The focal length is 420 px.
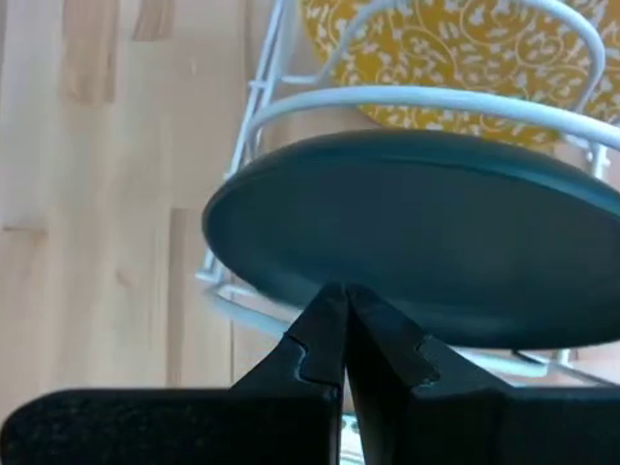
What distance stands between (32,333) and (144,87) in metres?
0.190

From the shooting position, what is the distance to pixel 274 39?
31.0 centimetres

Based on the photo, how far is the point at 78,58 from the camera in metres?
0.314

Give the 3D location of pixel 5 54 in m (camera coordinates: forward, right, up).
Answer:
(0.317, -0.229, 0.134)

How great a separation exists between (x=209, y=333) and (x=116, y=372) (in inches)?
2.67

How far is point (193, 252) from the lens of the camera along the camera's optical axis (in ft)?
0.961

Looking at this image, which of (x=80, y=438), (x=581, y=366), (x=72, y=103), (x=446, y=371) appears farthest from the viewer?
(x=72, y=103)

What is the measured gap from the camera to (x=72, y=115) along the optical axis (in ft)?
1.014

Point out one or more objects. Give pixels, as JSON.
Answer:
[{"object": "dark teal round plate", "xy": [448, 239]}]

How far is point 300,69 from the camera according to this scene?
30.6 centimetres

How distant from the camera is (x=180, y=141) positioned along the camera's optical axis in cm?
30.3

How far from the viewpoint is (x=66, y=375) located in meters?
0.286

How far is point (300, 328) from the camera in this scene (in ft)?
0.255

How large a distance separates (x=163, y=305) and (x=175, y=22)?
0.209 m

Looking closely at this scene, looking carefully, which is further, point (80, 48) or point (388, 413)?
point (80, 48)

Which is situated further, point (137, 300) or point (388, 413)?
point (137, 300)

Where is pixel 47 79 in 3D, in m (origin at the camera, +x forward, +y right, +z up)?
(0.313, -0.196, 0.114)

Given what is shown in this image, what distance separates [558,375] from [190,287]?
0.828 feet
